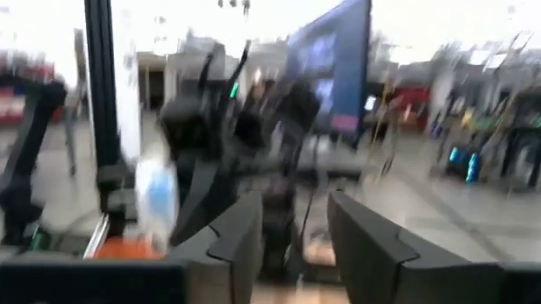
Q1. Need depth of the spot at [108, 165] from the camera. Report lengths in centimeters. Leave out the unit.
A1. 56.6

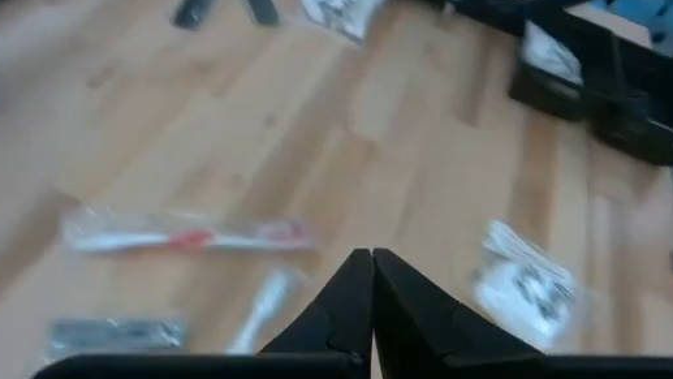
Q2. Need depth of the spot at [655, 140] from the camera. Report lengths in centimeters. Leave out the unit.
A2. 44.7

